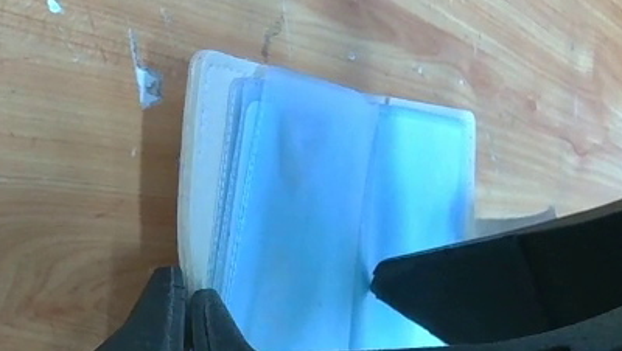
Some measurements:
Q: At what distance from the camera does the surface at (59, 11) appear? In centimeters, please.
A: Looks like 13.9 centimeters.
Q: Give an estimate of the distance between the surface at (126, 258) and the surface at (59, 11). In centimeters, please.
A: approx 5.7 centimeters
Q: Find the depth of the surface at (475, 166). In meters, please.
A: Approximately 0.282 meters.
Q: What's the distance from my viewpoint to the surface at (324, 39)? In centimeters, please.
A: Looks like 20.8 centimeters.
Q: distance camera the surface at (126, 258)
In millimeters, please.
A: I'd say 153 millimeters.
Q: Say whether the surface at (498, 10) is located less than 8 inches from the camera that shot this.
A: no
